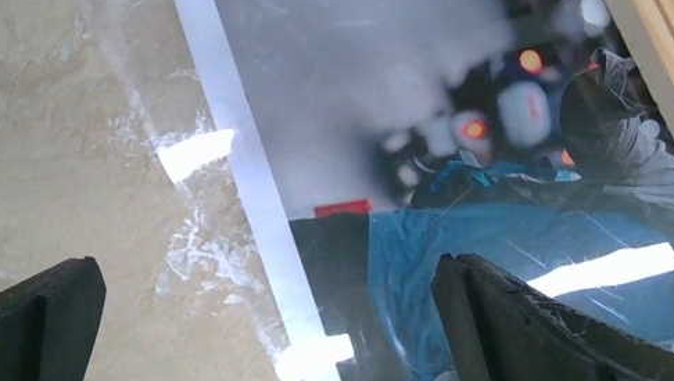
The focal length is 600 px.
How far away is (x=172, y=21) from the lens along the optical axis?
0.793ft

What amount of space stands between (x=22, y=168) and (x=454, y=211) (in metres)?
0.189

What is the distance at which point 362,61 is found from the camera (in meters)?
0.238

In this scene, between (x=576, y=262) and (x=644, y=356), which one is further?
(x=576, y=262)

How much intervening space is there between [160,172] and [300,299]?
8.2 centimetres

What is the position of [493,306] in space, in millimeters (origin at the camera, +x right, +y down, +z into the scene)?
(31, 23, 123)

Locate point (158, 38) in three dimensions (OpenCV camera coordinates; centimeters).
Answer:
(-7.5, -6.4, 24.3)

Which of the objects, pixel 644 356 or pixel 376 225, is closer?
pixel 644 356

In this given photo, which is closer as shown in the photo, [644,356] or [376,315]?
[644,356]

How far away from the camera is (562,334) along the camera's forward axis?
9.5 cm

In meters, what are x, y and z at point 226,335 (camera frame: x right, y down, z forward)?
(-0.050, 0.066, 0.270)

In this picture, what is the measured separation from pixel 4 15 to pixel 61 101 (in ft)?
0.142

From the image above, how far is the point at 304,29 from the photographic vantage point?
0.236 m

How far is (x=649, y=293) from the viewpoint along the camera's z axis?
0.255m

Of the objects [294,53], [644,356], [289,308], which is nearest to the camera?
[644,356]

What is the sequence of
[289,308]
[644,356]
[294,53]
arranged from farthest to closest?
1. [289,308]
2. [294,53]
3. [644,356]

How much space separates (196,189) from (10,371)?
0.520 ft

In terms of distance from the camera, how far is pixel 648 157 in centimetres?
24.3

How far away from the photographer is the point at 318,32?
9.29 inches

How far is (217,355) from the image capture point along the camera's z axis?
0.892 ft

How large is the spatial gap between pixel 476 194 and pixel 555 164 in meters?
0.034

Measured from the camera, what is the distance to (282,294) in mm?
260

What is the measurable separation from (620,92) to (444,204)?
8.1 cm
